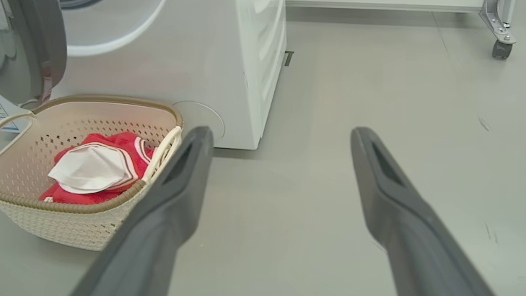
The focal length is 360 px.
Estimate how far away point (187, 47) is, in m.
0.533
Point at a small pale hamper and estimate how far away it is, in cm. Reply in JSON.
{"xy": [6, 178], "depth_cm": 52.8}
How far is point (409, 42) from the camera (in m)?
1.018
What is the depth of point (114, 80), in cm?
59.3
